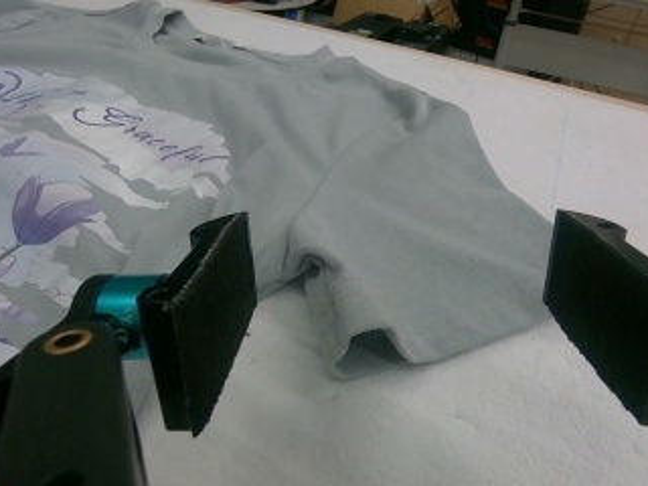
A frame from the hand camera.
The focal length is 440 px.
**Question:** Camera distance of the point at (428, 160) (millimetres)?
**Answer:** about 247 mm

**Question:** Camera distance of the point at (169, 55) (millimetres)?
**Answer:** about 320 mm

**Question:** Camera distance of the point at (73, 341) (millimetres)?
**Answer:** about 67 mm

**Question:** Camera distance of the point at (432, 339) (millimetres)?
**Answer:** about 154 mm

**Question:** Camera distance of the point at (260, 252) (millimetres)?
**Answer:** about 181 mm

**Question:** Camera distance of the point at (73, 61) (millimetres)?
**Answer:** about 291 mm

